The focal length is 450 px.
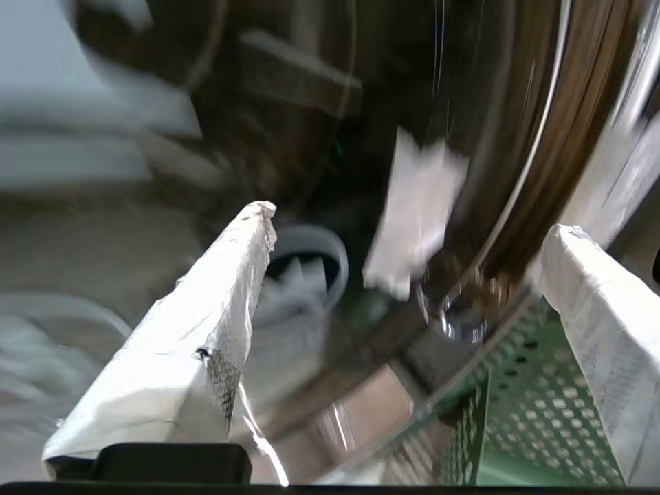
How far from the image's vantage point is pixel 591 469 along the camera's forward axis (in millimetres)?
582

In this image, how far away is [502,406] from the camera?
56.2cm

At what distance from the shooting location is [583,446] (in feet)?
1.85

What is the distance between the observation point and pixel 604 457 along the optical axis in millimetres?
565
